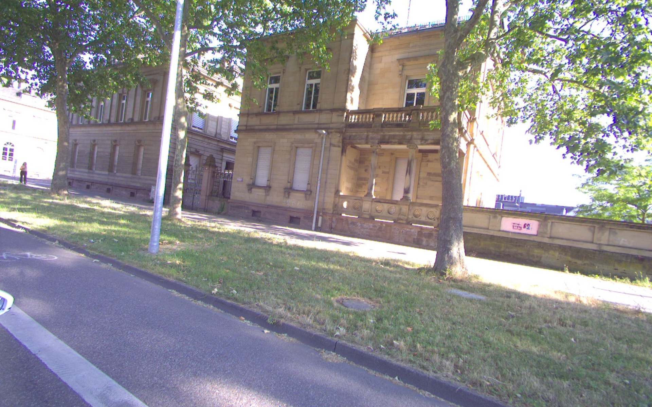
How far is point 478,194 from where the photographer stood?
59.6ft

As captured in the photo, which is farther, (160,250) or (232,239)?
(232,239)

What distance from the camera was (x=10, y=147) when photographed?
159ft

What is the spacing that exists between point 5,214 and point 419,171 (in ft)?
49.9

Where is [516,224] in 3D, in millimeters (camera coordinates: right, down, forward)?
(6692, 402, 11853)

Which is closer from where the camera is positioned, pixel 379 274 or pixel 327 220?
pixel 379 274

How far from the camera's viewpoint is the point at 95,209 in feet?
46.2

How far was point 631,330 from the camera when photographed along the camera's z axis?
5009 mm

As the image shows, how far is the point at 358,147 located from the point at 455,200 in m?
9.82

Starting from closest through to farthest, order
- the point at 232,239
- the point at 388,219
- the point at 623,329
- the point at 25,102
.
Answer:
the point at 623,329, the point at 232,239, the point at 388,219, the point at 25,102

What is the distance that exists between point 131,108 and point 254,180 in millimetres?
14106

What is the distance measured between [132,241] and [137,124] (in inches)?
790

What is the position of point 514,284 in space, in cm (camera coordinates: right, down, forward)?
(415, 152, 744)

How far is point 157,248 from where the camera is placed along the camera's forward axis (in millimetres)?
6935

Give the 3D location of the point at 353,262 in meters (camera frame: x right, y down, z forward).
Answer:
(0.63, 1.16, 8.14)

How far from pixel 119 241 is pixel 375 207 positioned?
31.8ft

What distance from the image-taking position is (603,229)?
416 inches

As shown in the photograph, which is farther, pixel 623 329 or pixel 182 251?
pixel 182 251

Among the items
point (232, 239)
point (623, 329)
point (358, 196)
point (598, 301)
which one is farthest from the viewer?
point (358, 196)

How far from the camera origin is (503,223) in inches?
476

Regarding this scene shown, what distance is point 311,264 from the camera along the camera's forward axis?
7339 mm

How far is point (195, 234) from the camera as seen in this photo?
9541 mm

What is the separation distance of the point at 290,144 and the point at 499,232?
403 inches
